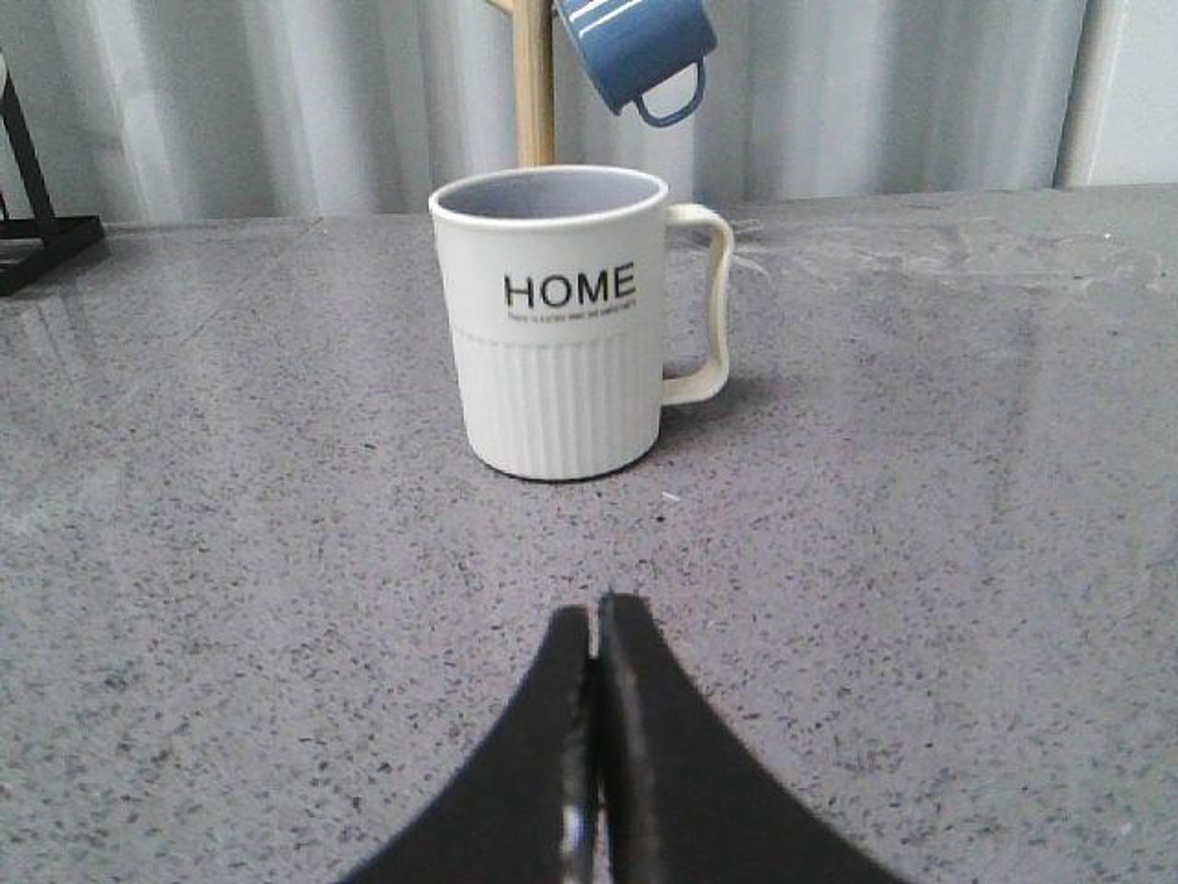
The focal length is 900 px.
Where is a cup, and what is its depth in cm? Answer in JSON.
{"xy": [549, 249], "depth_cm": 26.8}
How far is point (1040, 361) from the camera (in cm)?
39.4
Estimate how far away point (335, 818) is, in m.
0.200
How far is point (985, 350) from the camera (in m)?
0.407
